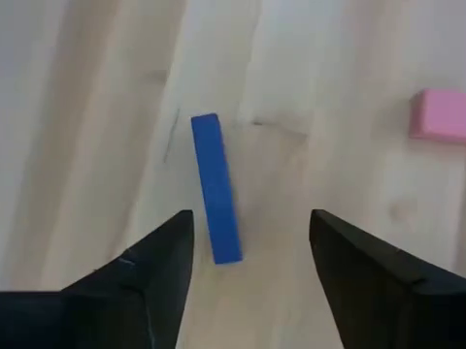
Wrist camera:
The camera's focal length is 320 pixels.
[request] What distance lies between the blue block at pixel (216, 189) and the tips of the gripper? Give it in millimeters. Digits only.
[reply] 50
